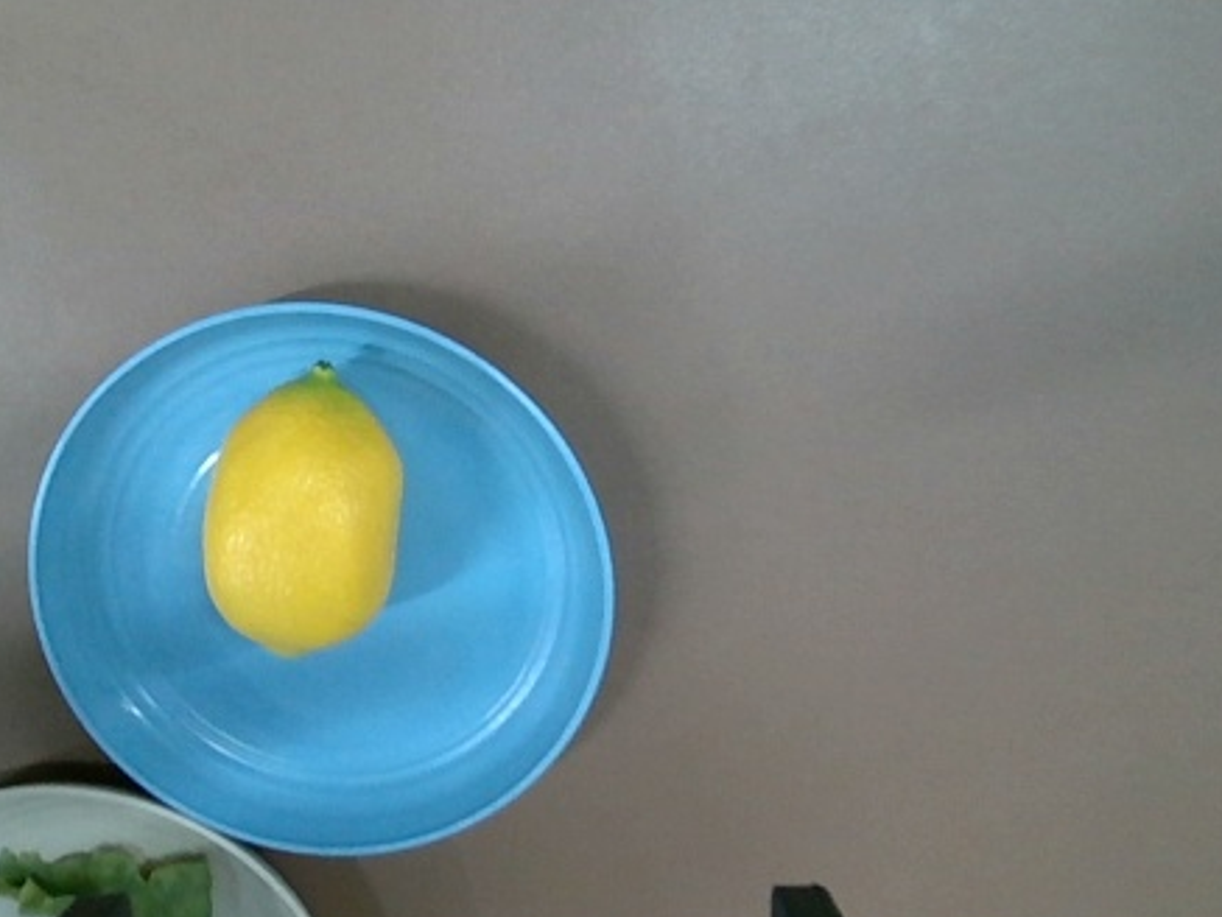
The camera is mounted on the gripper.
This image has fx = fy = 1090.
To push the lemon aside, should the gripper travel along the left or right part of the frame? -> Left.
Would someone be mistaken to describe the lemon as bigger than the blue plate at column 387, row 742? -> Yes.
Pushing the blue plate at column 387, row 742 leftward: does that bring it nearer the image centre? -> No.
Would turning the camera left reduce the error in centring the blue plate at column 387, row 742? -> Yes.
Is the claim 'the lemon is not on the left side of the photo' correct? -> No.
